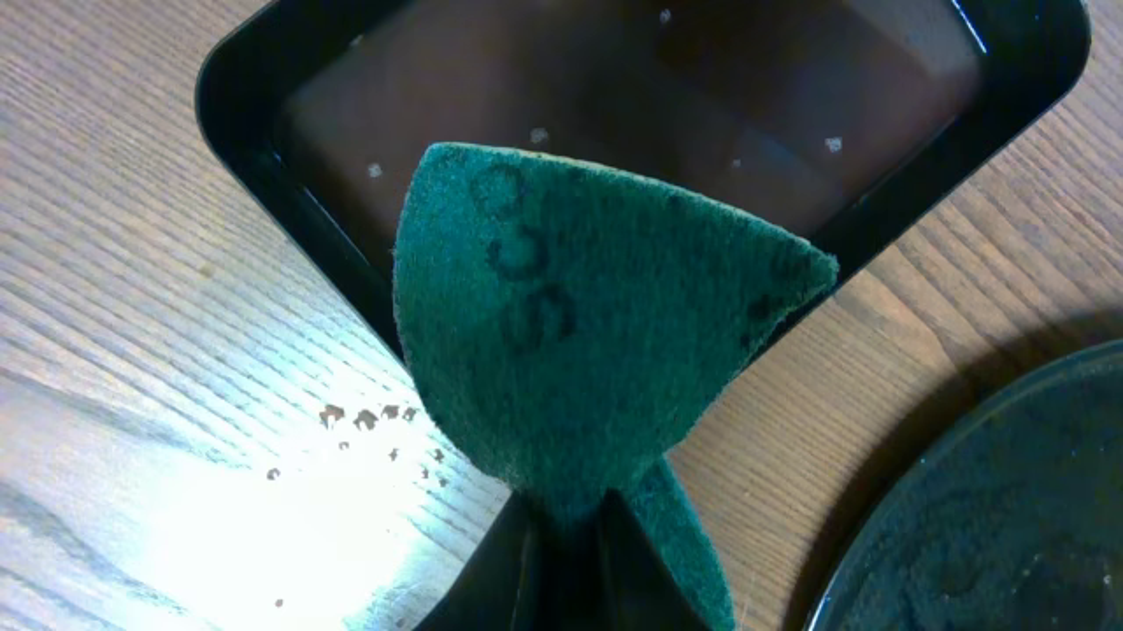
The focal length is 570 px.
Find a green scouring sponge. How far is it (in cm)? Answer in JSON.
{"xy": [599, 290], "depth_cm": 7.5}
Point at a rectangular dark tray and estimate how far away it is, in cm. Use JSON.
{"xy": [1036, 32], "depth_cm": 21.7}
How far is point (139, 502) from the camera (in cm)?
21.9
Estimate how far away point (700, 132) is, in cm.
23.0
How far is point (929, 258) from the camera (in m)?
0.252
